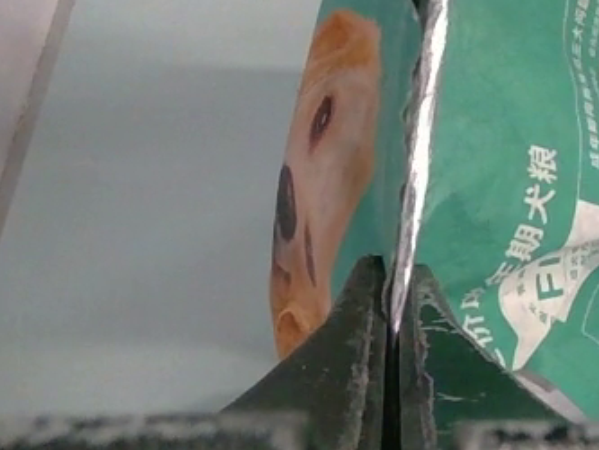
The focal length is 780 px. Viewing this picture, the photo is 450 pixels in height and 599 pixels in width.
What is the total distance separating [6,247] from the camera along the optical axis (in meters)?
0.610

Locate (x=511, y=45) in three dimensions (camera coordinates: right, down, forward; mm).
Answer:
(48, -40, 168)

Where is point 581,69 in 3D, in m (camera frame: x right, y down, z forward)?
(0.069, -0.038, 0.181)

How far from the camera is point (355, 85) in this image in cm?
17.2

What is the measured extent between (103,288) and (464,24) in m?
0.445

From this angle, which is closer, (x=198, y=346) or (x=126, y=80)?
(x=198, y=346)

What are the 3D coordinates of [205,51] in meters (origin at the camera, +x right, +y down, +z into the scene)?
(-0.068, -0.130, 0.586)

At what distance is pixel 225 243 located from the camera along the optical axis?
1.748 ft

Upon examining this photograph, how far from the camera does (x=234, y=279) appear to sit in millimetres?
523

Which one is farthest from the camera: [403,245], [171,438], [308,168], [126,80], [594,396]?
[126,80]

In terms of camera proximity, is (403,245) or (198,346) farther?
(198,346)

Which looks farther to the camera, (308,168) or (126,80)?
(126,80)

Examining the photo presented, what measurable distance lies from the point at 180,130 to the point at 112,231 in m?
0.086

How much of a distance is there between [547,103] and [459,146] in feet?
0.101

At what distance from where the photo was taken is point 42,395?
0.560 metres

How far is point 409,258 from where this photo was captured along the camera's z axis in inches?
4.59

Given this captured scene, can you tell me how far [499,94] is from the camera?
0.535ft

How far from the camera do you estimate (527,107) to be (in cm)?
16.8

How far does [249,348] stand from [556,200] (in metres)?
0.356

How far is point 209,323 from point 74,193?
6.18 inches

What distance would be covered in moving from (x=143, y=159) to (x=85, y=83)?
92 millimetres

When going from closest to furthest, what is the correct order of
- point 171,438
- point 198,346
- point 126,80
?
point 171,438 < point 198,346 < point 126,80

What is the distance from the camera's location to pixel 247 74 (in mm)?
565
